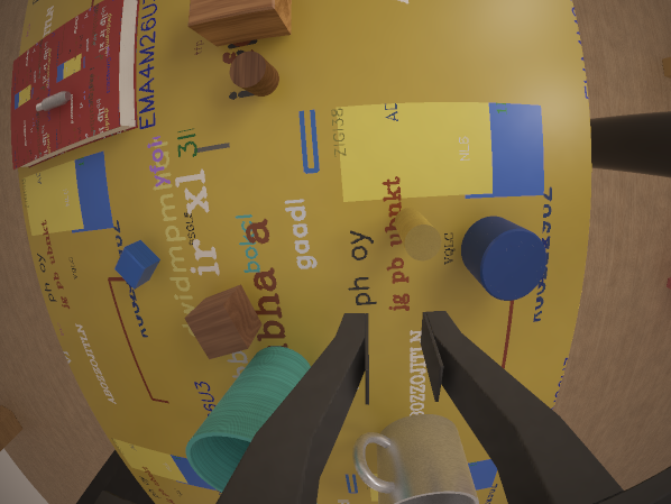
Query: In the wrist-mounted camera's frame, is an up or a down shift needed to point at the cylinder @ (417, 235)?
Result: up
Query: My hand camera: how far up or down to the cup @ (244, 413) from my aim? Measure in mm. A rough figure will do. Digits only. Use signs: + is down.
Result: +77
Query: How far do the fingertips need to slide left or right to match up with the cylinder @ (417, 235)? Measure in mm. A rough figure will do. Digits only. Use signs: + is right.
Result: +16
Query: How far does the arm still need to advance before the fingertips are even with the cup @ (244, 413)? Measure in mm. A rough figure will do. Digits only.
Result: 23
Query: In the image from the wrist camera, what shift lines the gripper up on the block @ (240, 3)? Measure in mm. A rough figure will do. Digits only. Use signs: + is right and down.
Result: -85, -158
